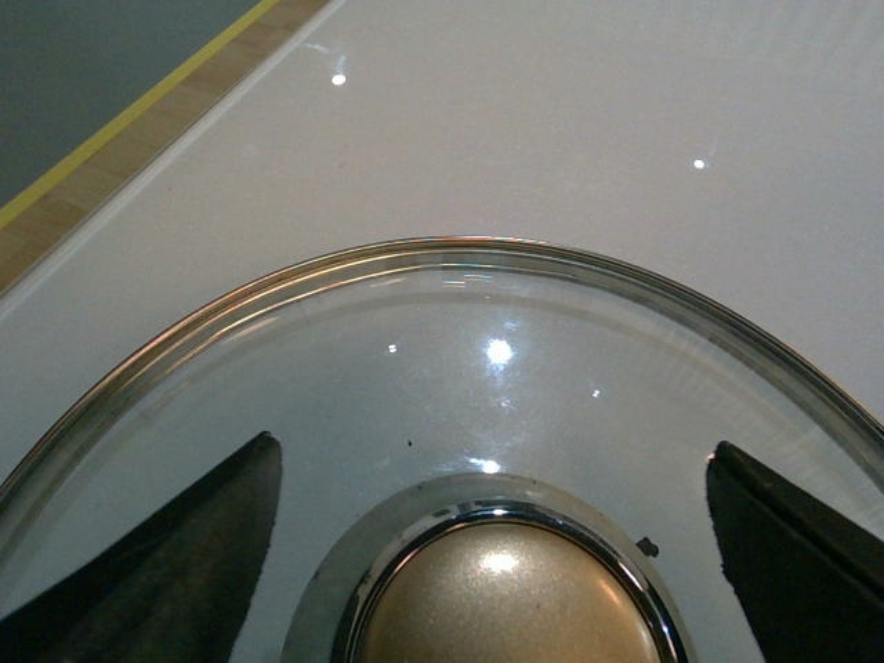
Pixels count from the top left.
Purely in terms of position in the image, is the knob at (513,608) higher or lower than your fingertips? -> lower
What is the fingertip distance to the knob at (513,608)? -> 1.1 inches
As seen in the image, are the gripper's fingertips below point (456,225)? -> yes
